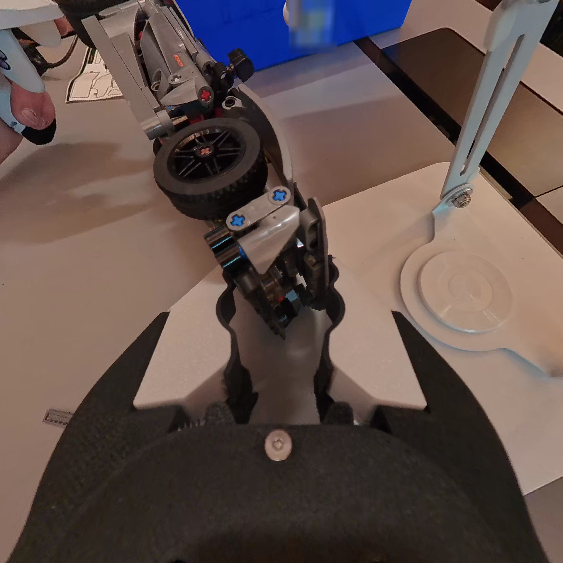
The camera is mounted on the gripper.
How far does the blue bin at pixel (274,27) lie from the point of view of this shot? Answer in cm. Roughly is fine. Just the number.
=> 26
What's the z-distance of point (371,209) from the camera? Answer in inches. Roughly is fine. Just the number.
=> 8
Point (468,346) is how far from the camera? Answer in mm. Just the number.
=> 160
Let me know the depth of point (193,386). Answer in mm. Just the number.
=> 64
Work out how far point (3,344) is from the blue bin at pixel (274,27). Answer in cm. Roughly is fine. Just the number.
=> 41
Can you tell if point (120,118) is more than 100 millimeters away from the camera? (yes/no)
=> yes
